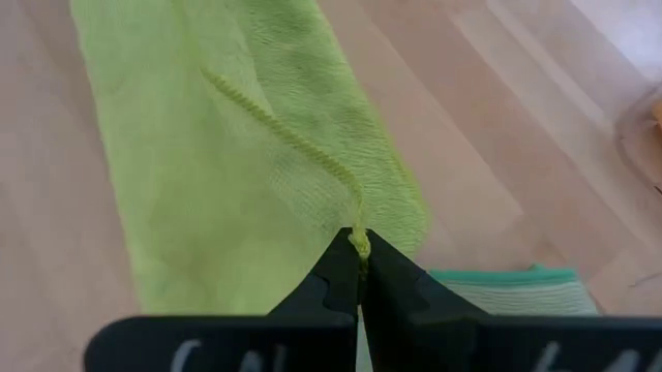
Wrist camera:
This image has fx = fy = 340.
Checking: how far is pixel column 252, row 112 from pixel column 477, row 153? Answer in centimetres. Reply in plain English.
=> Around 13.5cm, point to point.
Estimate the real-world distance between pixel column 611, row 88 and pixel column 396, row 191. Answer in centimetres. Reply in plain English.
=> It's about 17.1cm.
Find the distance between pixel column 611, row 88 and the camera. Answer in centimetres. Reply in plain English.
=> 22.5cm or so.
How far apart are pixel column 93, row 48 and pixel column 60, row 14 in real space, point to point? Answer in centimetres. Reply in plain English.
=> 3.9cm or so.
Pixel column 477, row 153 is how far from the camera? Answer in centimetres. Reply in plain English.
=> Depth: 20.3cm.
How far away does pixel column 60, row 14 sit from the point where this was shot? Answer in centimetres. Reply in plain English.
=> Roughly 20.9cm.
Depth to pixel column 252, row 112, please. Answer in centimetres. Reply in plain English.
=> 19.1cm from the camera.
